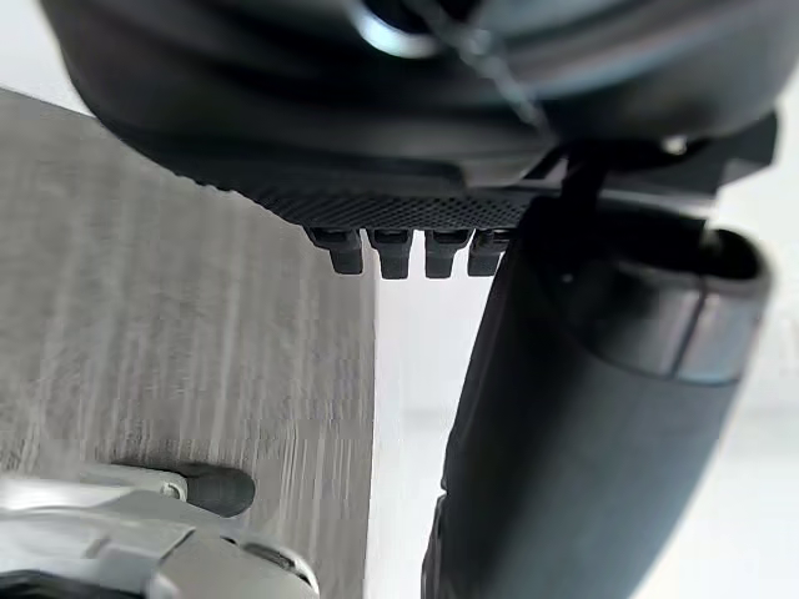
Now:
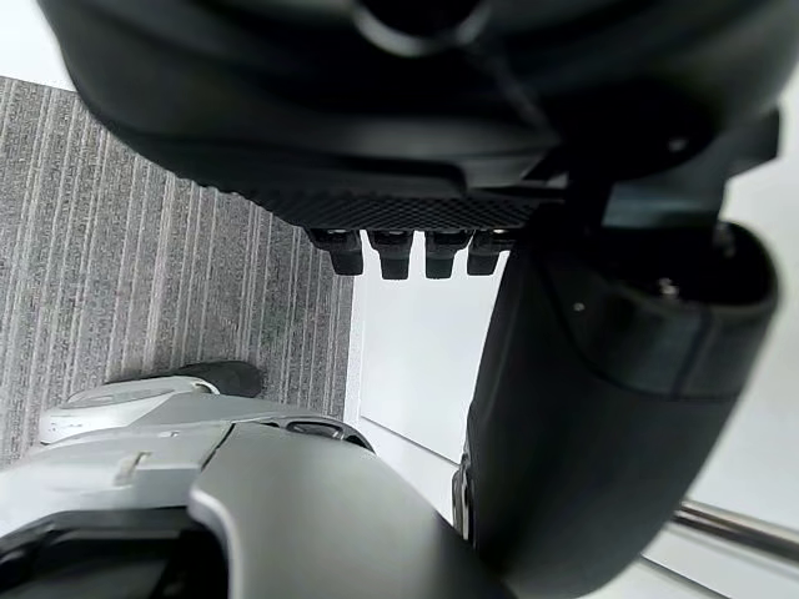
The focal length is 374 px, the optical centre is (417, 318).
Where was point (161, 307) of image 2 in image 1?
[234, 330]
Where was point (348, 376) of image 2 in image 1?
[378, 387]
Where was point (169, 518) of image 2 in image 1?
on the gripper
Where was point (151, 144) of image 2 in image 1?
on the gripper
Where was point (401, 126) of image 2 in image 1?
on the gripper
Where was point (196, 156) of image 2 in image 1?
on the gripper
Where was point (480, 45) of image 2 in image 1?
on the gripper
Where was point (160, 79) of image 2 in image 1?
on the gripper
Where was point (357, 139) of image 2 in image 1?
on the gripper
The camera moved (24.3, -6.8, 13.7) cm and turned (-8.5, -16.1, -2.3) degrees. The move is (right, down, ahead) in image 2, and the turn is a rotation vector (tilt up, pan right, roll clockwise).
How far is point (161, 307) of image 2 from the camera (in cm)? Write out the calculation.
Same point in image 1: (234, 330)
Lens distortion: small
Without the rotation = (234, 330) rotated by (8.5, 16.1, 2.3) degrees = (351, 271)
Parallax in x = 351 − 161 = 190 px
Pixels from centre = 351 − 417 = -66 px
Depth = (focal length × move right − pixels from centre × move ahead) ÷ parallax = (374 × 24.3 − (-66) × 13.7) ÷ 190 = (9088.2 − (-904.2)) ÷ 190 = 9992.4 ÷ 190 = 52.6 cm
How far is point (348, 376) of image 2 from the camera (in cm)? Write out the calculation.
Same point in image 1: (378, 387)
Lens distortion: small
Without the rotation = (378, 387) rotated by (8.5, 16.1, 2.3) degrees = (482, 331)
Parallax in x = 482 − 348 = 134 px
Pixels from centre = 482 − 417 = 65 px
Depth = (focal length × move right − pixels from centre × move ahead) ÷ parallax = (374 × 24.3 − 65 × 13.7) ÷ 134 = (9088.2 − 890.5) ÷ 134 = 8197.7 ÷ 134 = 61.2 cm
